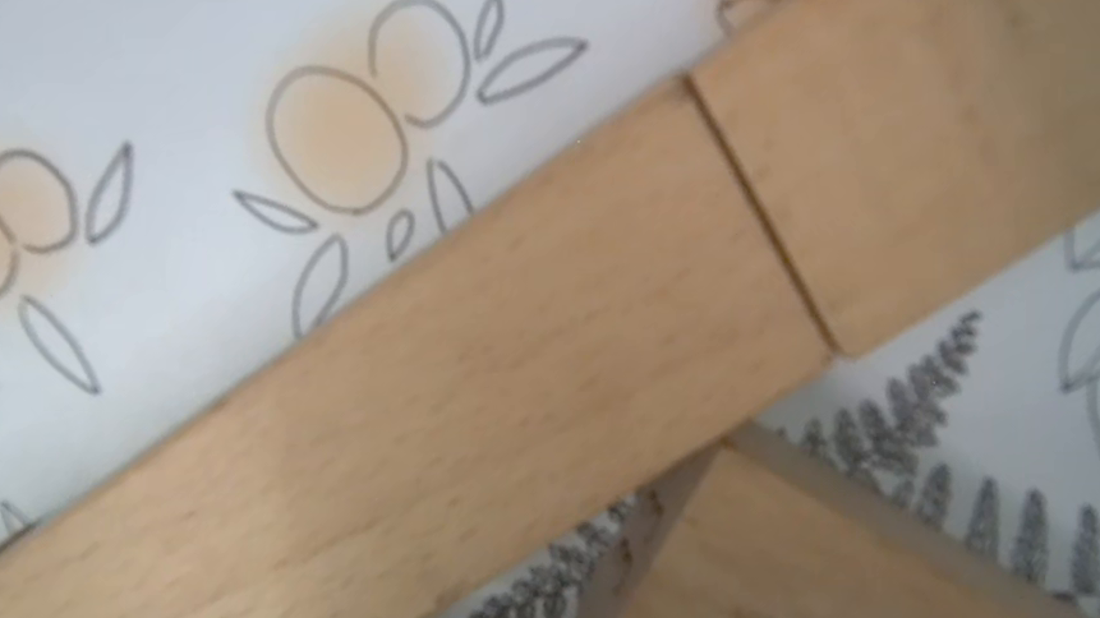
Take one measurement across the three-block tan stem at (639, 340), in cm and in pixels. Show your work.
Actual size ≈ 2.4 cm
Opposite edges: (532, 173), (705, 444)
Apparent size = sqrt((705 - 532)^2 + (444 - 173)^2) = 322 px
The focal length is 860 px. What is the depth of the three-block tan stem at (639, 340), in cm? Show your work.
Distance = focal length * actual size / apparent size = 860 * 2.4 / 322 = 6.4 cm
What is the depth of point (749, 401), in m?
0.069
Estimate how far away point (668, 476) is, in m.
0.079
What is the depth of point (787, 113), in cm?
6.3
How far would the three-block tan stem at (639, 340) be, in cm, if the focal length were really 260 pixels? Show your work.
Distance = focal length * actual size / apparent size = 260 * 2.4 / 322 = 1.9 cm
